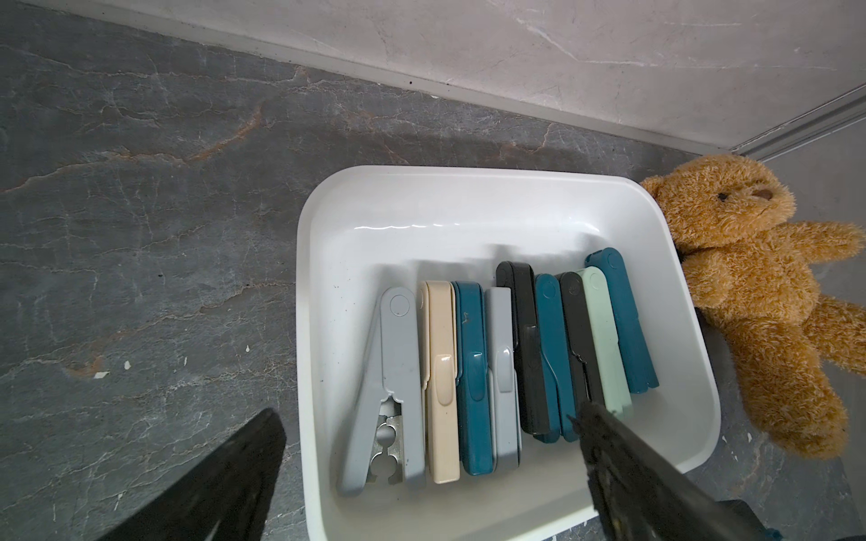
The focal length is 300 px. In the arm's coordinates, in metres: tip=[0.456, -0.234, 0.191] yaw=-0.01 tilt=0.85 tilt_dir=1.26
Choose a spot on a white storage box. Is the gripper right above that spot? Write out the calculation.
White storage box: pixel (328, 210)
Spot straight below the gripper: (371, 395)
Offset right in the image ~ -0.042 m
Offset up in the image ~ 0.120 m
Image right, in the arm's axes = (cos(yaw), sin(yaw)) = (cos(-0.01), sin(-0.01)) = (1.000, -0.010)
Image up, in the arm's axes = (-sin(yaw), cos(yaw)) = (0.010, 1.000)
Move = offset right * image right + offset up * image up = -0.042 * (1.000, -0.010) + 0.120 * (0.010, 1.000) = (-0.041, 0.120) m
New position = tip + move = (0.456, -0.234) + (-0.041, 0.120) = (0.415, -0.114) m
Length of the move = sqrt((-0.041)**2 + 0.120**2) = 0.127 m
Lined up (within 0.02 m)? 0.127 >= 0.02, so no
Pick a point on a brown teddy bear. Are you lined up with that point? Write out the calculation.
Brown teddy bear: pixel (749, 281)
Spot straight below the gripper: (371, 395)
Offset right in the image ~ 0.405 m
Offset up in the image ~ 0.100 m
Image right, in the arm's axes = (cos(yaw), sin(yaw)) = (cos(-0.01), sin(-0.01)) = (1.000, -0.010)
Image up, in the arm's axes = (-sin(yaw), cos(yaw)) = (0.010, 1.000)
Move = offset right * image right + offset up * image up = 0.405 * (1.000, -0.010) + 0.100 * (0.010, 1.000) = (0.406, 0.096) m
New position = tip + move = (0.456, -0.234) + (0.406, 0.096) = (0.862, -0.138) m
Length of the move = sqrt(0.406**2 + 0.096**2) = 0.417 m
Lined up (within 0.02 m)? 0.417 >= 0.02, so no
